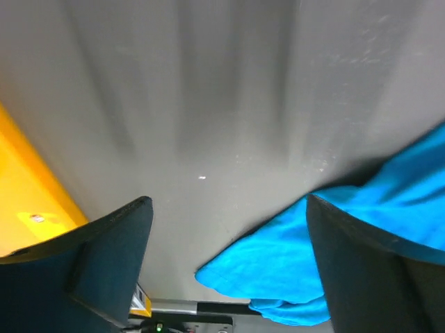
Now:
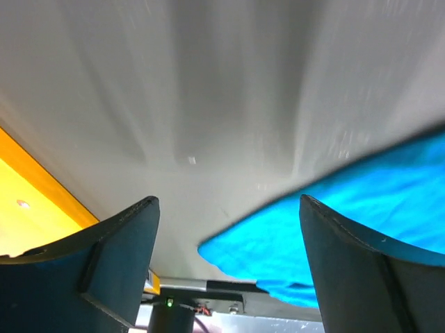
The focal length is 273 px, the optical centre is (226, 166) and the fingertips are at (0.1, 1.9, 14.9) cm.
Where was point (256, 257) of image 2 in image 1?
[247, 278]
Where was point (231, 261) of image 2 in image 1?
[226, 283]
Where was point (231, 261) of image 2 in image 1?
[226, 284]
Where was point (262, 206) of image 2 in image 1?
[262, 222]
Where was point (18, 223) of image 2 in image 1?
[26, 239]
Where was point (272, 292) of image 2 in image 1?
[264, 313]
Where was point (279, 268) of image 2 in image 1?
[269, 288]
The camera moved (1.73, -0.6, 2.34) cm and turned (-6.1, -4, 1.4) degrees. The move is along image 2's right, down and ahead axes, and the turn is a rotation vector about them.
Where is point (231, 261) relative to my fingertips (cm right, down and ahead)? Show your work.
In image 1: (226, 283)
Lens distortion: small
Corrected for the turn = (226, 283) rotated by (6.1, 4, -1.4) degrees = (247, 250)
Parallax in x = 247 − 231 = 16 px
Pixels from centre = 247 − 226 = 21 px
Depth = (focal length × move right − pixels from centre × move ahead) ÷ parallax = (273 × 1.73 − 21 × 2.34) ÷ 16 = (472.29 − 49.14) ÷ 16 = 423.15 ÷ 16 = 26.4 cm
Right of the camera = (x − centre x) × depth ÷ focal length = (231 − 226) × 26.4 ÷ 273 = 0.5 cm
Down from the camera = (y − centre y) × depth ÷ focal length = (261 − 166) × 26.4 ÷ 273 = 9.2 cm
From the fingertips = (right, down, depth) − fingertips = (0.5, 9.2, 26.4) − (0.1, 1.9, 14.9) = (0.4, 7.3, 11.5) cm
Is that point where the fingertips would close? no
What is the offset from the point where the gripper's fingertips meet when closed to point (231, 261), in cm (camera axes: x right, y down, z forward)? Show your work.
In image 1: (226, 284)
Lens distortion: small
Corrected for the turn = (226, 284) rotated by (6.1, 4, -1.4) degrees = (247, 251)
Parallax in x = 247 − 231 = 16 px
Pixels from centre = 247 − 226 = 21 px
Depth = (focal length × move right − pixels from centre × move ahead) ÷ parallax = (273 × 1.73 − 21 × 2.34) ÷ 16 = (472.29 − 49.14) ÷ 16 = 423.15 ÷ 16 = 26.4 cm
Right of the camera ≈ 0.6 cm
Down from the camera ≈ 9.3 cm
From the fingertips = (right, down, depth) − fingertips = (0.6, 9.3, 26.4) − (0.1, 1.9, 14.9) = (0.5, 7.4, 11.5) cm
Is that point where the fingertips would close? no
